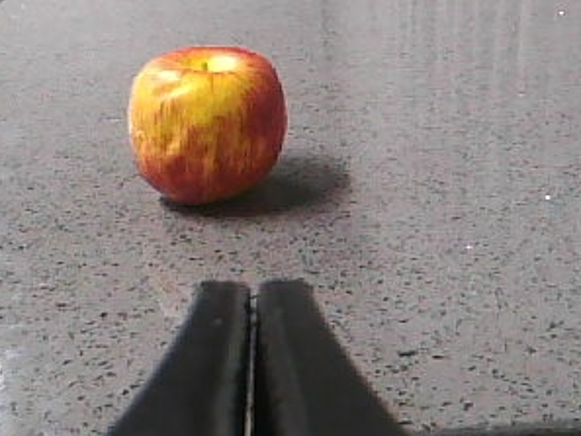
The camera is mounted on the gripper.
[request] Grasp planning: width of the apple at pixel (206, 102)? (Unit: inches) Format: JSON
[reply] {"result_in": 2.7}
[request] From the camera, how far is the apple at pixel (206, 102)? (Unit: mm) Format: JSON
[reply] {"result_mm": 410}
